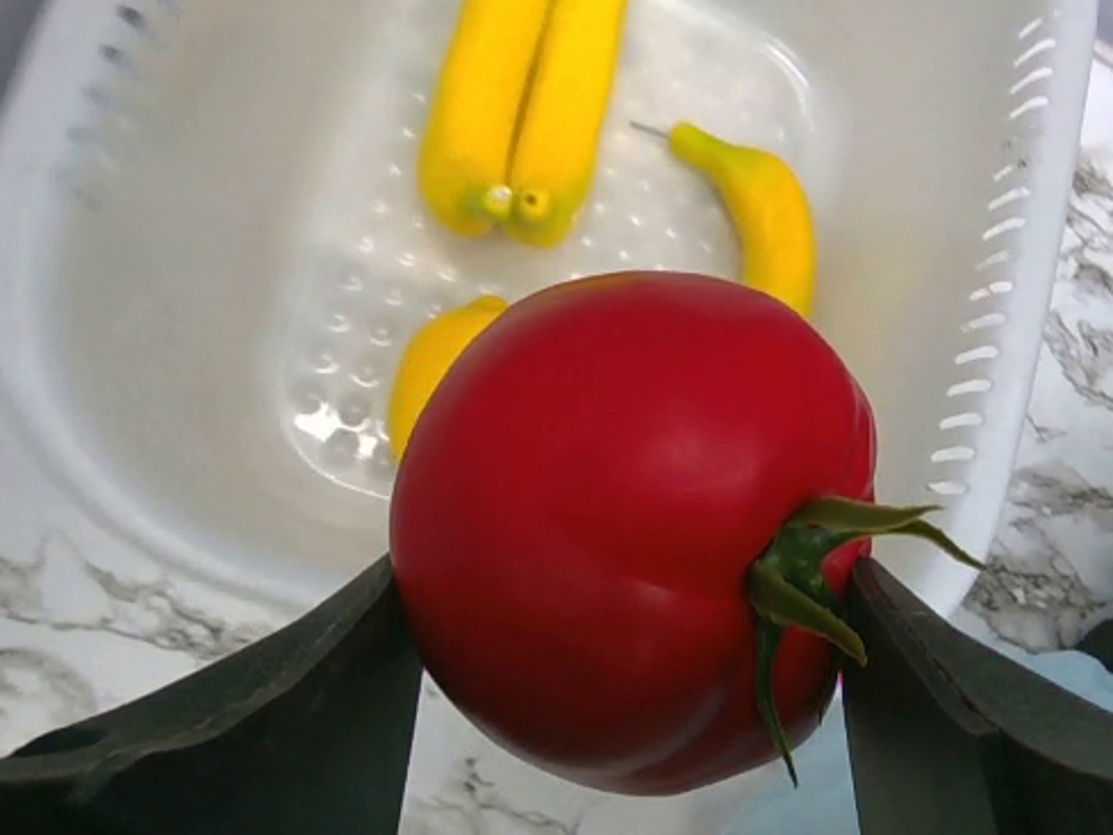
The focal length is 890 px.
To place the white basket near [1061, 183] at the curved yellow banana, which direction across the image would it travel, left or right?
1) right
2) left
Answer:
2
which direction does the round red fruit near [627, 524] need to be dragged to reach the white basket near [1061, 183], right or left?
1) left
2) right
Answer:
2
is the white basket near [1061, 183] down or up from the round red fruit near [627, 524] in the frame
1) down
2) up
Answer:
2
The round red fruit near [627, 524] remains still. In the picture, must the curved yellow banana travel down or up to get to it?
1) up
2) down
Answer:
2
